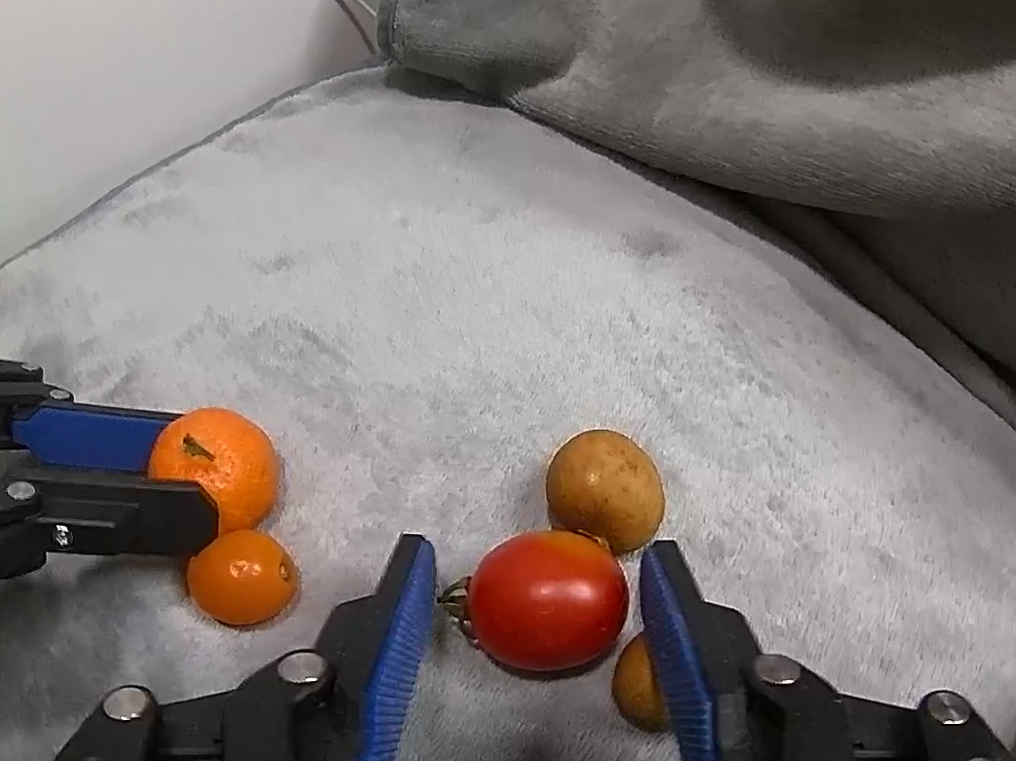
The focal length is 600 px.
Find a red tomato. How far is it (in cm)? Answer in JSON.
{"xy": [550, 594], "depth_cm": 11.4}
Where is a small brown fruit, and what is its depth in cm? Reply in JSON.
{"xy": [604, 484], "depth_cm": 13.2}
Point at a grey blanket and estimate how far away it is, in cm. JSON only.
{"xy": [951, 22], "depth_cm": 11.8}
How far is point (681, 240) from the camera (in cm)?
21.0
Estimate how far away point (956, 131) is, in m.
0.130
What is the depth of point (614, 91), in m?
0.223
